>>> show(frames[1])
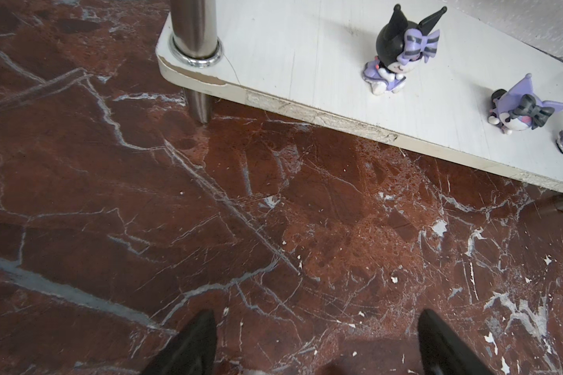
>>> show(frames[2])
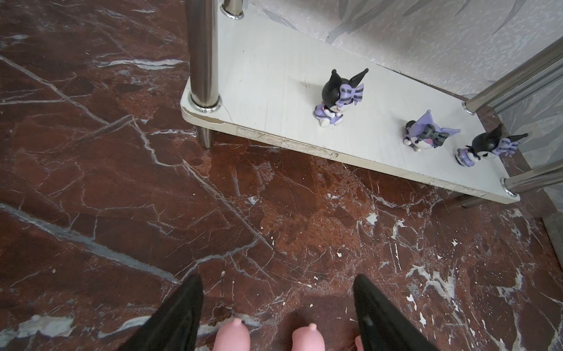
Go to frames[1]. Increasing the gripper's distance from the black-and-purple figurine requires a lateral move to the left.
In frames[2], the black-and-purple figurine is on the right.
